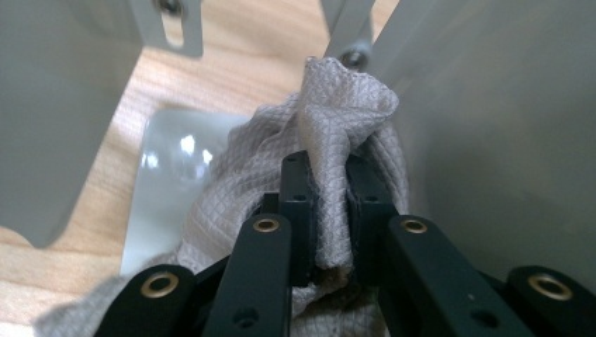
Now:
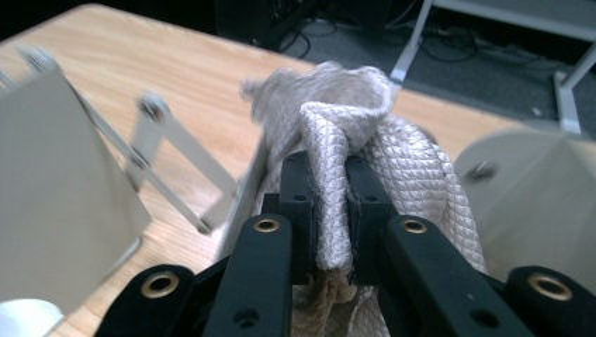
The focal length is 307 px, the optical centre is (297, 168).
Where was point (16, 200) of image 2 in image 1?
out of view
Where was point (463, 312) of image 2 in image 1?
on the gripper
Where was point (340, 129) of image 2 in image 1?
moved
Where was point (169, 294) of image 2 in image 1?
on the gripper
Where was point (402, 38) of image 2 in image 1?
out of view
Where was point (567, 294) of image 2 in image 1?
on the gripper
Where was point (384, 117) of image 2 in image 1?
moved
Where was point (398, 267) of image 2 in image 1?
on the gripper
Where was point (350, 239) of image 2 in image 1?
moved
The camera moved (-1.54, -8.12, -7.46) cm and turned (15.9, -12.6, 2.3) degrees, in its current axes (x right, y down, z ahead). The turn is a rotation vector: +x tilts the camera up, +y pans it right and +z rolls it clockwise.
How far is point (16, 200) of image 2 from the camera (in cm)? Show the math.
Match in image 1: out of view, so can't triangulate
Depth ≈ 14.1 cm
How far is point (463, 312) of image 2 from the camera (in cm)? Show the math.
Match in image 1: it moves with the camera, so can't triangulate
Depth ≈ 4.8 cm
